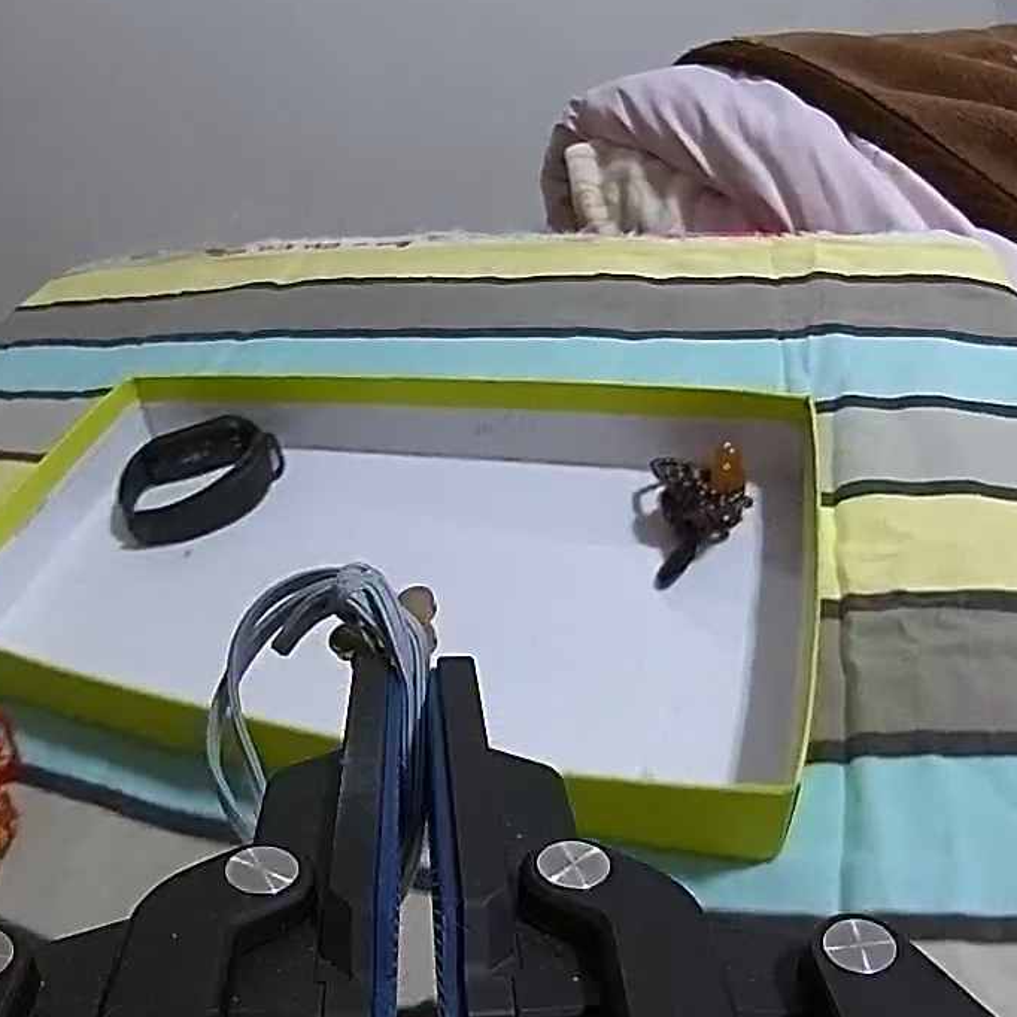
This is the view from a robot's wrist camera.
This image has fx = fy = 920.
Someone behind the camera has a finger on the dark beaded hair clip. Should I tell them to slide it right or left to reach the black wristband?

Left.

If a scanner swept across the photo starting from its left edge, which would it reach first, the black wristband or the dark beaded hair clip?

The black wristband.

